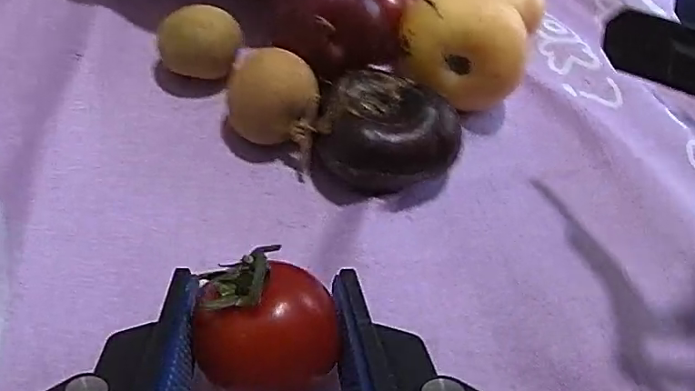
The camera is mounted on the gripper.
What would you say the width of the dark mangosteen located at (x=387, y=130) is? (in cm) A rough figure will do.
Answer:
4 cm
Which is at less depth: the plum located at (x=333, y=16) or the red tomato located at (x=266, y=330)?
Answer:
The red tomato is in front.
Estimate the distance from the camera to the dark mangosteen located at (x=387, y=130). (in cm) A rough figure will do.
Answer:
Close to 16 cm.
